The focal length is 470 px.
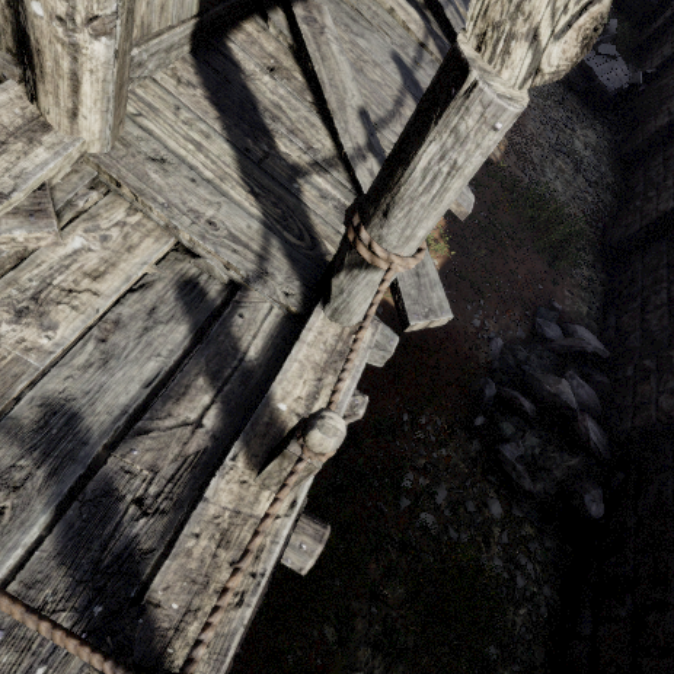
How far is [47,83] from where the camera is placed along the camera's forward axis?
2452mm

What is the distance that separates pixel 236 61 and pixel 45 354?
9.82ft

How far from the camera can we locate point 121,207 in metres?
2.98

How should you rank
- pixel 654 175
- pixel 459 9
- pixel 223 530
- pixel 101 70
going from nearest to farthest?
pixel 223 530 → pixel 101 70 → pixel 459 9 → pixel 654 175

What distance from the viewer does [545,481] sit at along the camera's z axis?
6421 millimetres

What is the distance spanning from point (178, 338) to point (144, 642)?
1576 mm

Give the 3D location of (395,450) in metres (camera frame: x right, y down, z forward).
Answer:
(0.72, 1.42, 5.78)

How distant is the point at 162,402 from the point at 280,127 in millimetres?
2610

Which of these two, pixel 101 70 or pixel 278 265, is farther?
pixel 278 265

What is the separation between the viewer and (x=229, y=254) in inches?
121

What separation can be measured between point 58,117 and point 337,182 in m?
2.15

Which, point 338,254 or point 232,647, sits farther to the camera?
point 338,254

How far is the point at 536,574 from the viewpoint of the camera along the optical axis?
5.96 m

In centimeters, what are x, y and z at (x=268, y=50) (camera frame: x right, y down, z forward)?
(-63, -260, 433)

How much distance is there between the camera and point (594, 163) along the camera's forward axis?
1283 centimetres

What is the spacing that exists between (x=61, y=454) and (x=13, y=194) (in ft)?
4.54

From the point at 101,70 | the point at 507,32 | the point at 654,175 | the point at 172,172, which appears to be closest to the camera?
the point at 507,32

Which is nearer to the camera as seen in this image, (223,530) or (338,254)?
(223,530)

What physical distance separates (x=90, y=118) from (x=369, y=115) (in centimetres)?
270

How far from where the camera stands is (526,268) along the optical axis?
9.03 m

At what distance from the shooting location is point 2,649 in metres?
1.78

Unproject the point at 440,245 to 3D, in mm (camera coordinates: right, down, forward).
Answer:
(1701, -1510, 7861)

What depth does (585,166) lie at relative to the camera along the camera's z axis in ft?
40.7
